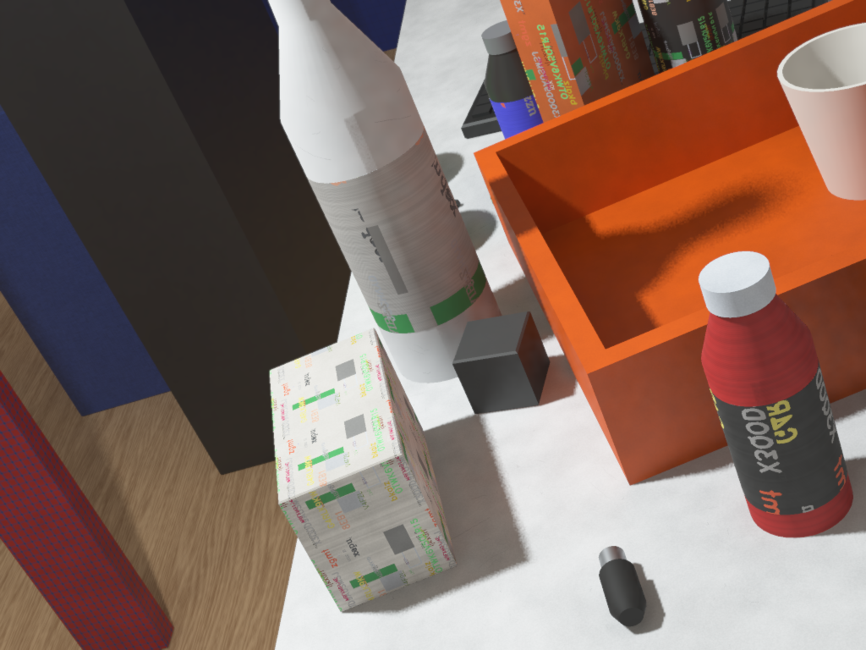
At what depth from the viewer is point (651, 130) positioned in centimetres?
88.7

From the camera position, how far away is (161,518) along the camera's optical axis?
2.488 meters

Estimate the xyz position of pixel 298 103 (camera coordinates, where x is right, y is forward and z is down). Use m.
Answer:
(-0.076, 0.721, -0.124)

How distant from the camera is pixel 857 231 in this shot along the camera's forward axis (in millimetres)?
772

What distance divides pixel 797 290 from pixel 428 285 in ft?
0.764

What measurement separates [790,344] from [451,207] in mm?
279

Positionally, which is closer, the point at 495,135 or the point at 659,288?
the point at 659,288

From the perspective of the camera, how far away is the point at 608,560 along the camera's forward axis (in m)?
0.606

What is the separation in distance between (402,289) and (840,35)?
32.0 centimetres

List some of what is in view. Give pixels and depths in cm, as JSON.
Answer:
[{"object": "box", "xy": [357, 472], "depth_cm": 62.6}, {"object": "plug", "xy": [622, 586], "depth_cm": 58.5}]

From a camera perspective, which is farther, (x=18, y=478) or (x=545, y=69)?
(x=18, y=478)

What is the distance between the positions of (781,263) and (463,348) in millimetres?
200

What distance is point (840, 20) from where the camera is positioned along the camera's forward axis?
0.870 m

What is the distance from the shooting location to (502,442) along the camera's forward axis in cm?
73.6

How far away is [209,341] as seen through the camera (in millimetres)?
2354

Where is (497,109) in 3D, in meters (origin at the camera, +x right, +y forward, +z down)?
(0.049, 0.965, -0.161)

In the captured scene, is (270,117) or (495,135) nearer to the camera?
(495,135)

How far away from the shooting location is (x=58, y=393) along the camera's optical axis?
3.085 m
